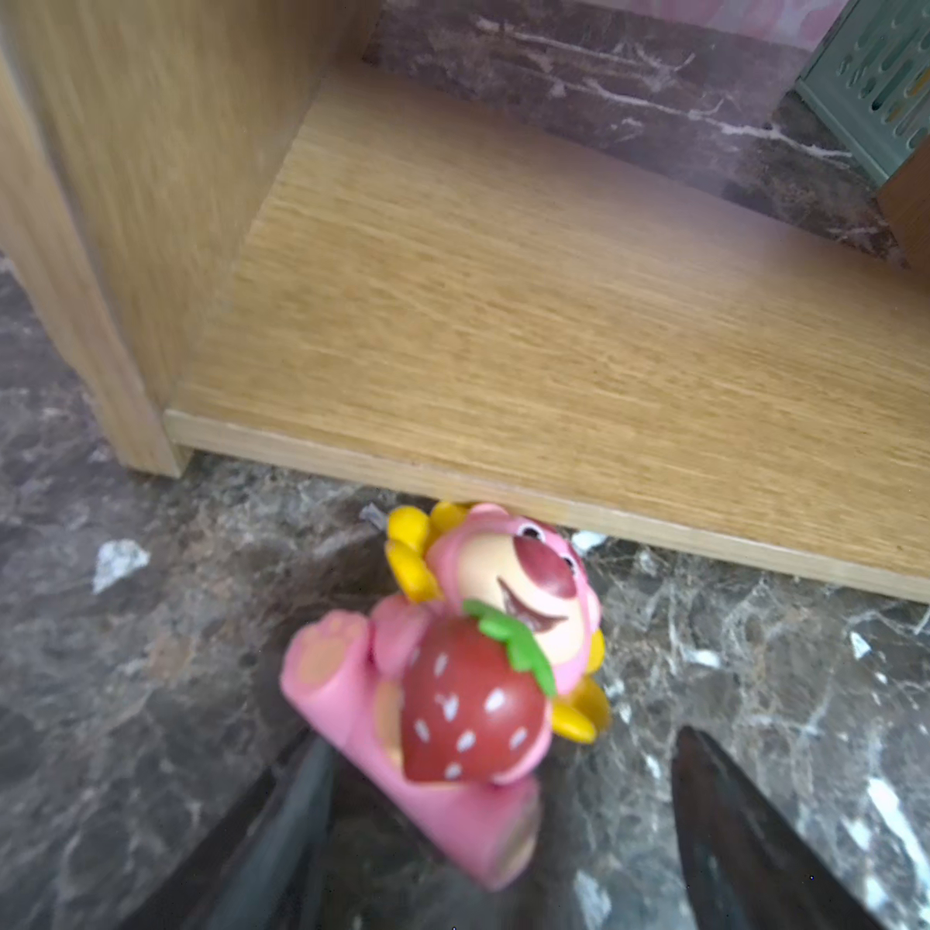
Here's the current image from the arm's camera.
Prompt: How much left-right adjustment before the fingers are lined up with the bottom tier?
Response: Right 0.02 m.

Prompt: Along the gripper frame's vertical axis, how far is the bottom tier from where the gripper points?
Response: Up 0.05 m.

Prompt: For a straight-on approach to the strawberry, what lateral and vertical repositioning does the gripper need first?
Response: Left 0.01 m, up 0.03 m.

